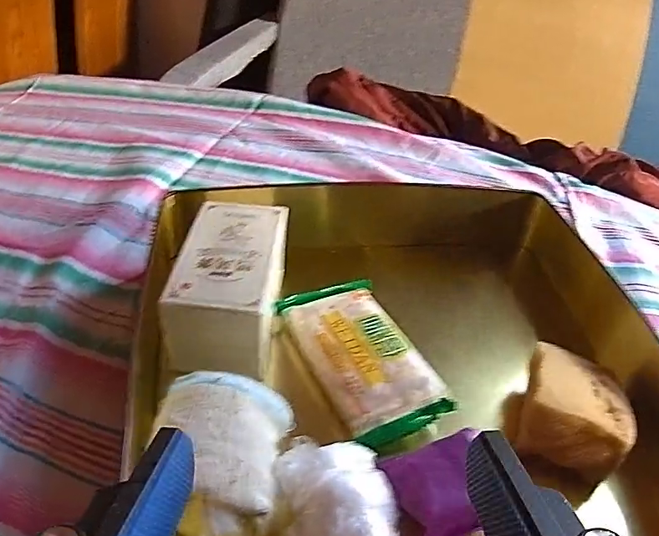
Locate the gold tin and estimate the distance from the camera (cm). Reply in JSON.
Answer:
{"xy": [624, 343], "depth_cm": 28.0}

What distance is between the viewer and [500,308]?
33.8cm

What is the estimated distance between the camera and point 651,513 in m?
0.218

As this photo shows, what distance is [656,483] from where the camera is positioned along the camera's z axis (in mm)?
231

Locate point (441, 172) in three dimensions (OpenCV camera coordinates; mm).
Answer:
(108, -93, 486)

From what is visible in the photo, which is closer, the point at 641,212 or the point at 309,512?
the point at 309,512

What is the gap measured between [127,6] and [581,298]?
1354mm

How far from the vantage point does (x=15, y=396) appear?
23.8cm

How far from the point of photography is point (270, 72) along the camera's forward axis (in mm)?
1052

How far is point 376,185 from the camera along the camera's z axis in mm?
349

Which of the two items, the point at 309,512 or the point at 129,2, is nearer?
the point at 309,512

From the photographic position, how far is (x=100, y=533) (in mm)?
70

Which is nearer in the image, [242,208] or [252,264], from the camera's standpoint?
[252,264]

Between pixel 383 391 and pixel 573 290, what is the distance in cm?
17.5

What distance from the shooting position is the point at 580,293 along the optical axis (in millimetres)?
324

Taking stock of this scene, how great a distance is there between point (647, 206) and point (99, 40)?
1212mm

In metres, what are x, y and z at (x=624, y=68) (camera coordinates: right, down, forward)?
(0.612, -0.427, 0.888)

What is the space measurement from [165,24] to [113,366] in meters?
1.294
